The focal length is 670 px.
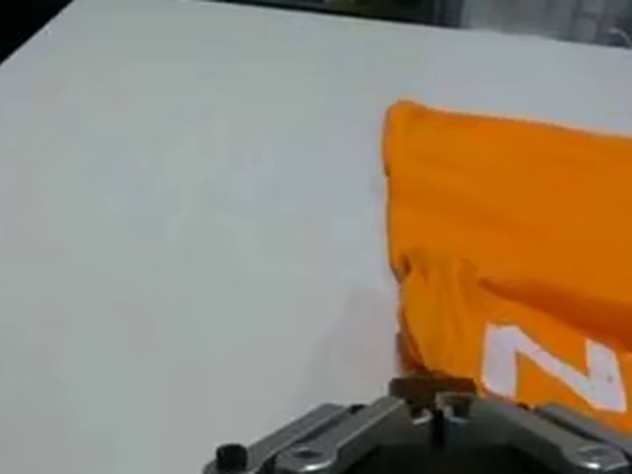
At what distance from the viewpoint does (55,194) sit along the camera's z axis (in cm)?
38.9

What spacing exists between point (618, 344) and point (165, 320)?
8.32 inches

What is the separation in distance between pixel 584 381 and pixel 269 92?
32.8cm

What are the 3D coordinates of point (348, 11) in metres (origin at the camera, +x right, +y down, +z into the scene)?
(0.088, -0.587, 1.731)

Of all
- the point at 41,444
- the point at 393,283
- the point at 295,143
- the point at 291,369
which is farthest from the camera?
the point at 295,143

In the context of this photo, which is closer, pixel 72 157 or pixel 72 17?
pixel 72 157

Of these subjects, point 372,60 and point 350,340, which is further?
point 372,60

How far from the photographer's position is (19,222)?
1.200ft

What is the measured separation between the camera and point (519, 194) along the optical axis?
0.413 meters

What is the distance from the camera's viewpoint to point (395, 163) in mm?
430

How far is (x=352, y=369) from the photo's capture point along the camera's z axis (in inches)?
11.53

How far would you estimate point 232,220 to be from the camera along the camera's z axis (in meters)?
0.378

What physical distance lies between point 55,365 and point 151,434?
0.182 feet

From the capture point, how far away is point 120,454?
0.255m

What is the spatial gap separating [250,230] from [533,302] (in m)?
0.154

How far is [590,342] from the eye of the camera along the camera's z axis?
0.302 metres

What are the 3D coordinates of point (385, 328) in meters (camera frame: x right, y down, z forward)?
(0.033, 0.043, 0.314)

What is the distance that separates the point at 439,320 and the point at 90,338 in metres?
0.153

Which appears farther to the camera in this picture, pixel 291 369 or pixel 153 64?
pixel 153 64

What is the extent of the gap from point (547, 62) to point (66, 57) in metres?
0.424

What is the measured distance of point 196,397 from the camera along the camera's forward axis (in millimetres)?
278

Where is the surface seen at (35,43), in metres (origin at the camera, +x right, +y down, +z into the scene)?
(-0.220, -0.153, 0.555)

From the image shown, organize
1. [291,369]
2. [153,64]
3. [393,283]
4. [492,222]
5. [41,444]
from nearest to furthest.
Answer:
[41,444] → [291,369] → [393,283] → [492,222] → [153,64]
